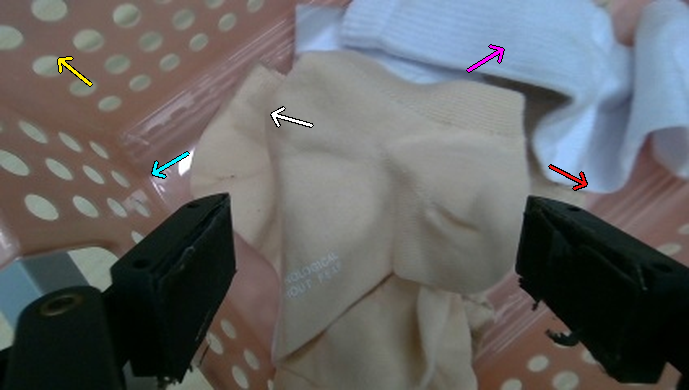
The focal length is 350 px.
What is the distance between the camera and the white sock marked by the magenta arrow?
5.2 inches

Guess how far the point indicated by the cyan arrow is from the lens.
6.5 inches

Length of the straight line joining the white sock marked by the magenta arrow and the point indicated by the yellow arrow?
6.1 inches

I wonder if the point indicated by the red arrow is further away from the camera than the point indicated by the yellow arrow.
yes

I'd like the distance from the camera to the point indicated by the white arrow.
5.1 inches

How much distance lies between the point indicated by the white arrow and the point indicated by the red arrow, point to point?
5.7 inches

